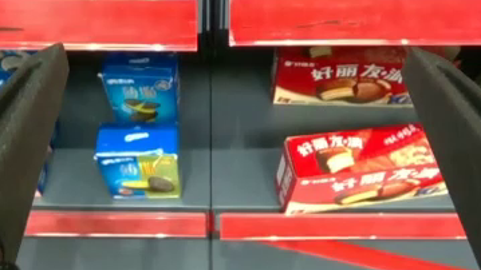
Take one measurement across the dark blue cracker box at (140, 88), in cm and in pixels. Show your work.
Actual size ≈ 9.9 cm
Edges: (105, 88), (177, 88)
Apparent size = 177 − 105 = 72 px
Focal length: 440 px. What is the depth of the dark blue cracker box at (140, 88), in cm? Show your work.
Distance = focal length × actual size ÷ apparent size = 440 × 9.9 ÷ 72 = 60.5 cm
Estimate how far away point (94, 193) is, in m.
0.622
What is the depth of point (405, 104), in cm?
69.7
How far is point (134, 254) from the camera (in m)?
0.778
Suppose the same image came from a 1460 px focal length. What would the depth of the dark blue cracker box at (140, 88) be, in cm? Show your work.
Distance = focal length × actual size ÷ apparent size = 1460 × 9.9 ÷ 72 = 200.8 cm
